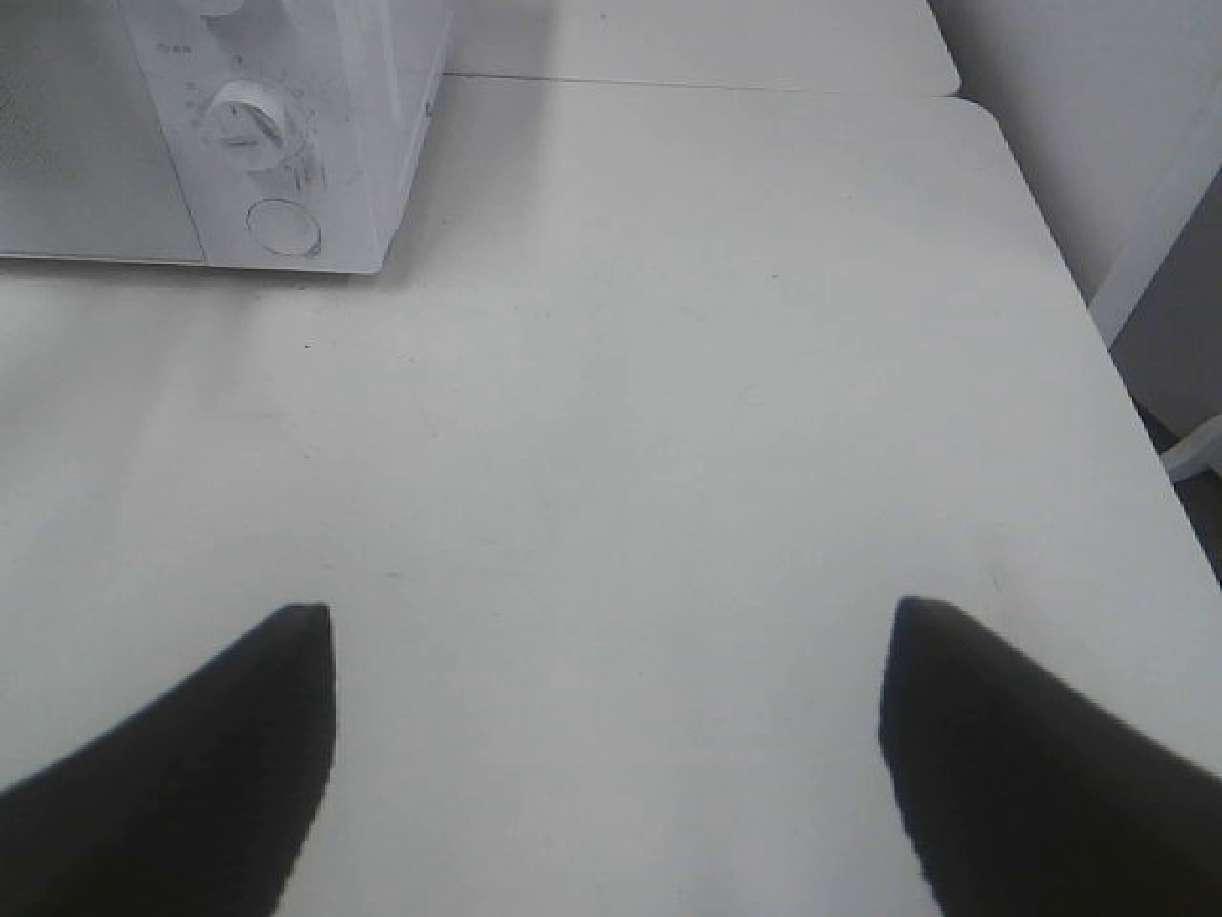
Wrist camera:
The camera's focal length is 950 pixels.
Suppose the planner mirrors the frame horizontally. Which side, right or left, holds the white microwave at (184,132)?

right

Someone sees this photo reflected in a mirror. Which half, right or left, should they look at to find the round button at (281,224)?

right

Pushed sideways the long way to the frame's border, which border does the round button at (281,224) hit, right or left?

right

